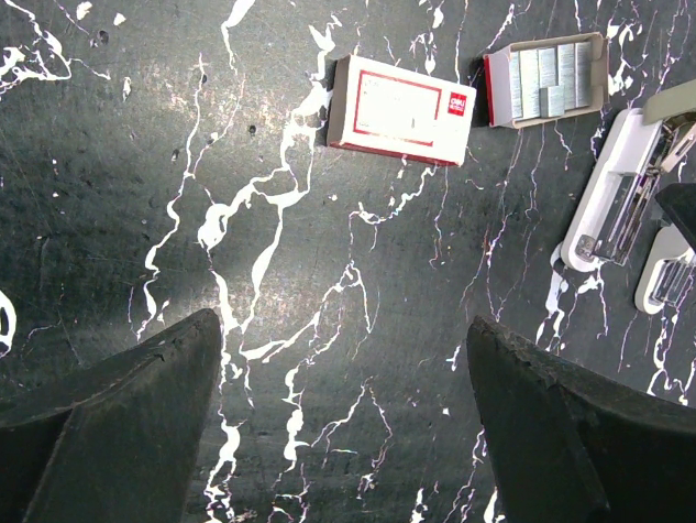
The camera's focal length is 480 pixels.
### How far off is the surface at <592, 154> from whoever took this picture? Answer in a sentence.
The z-distance from the camera to the surface at <592, 154> is 29.5 cm.

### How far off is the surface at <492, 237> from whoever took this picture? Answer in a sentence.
The z-distance from the camera to the surface at <492, 237> is 27.5 cm.

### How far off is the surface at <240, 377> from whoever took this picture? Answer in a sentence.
The z-distance from the camera to the surface at <240, 377> is 22.9 cm.

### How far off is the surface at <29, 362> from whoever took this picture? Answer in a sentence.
The z-distance from the camera to the surface at <29, 362> is 18.9 cm.

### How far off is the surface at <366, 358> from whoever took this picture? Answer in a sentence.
The z-distance from the camera to the surface at <366, 358> is 25.7 cm.

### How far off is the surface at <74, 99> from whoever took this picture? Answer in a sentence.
The z-distance from the camera to the surface at <74, 99> is 17.7 cm.

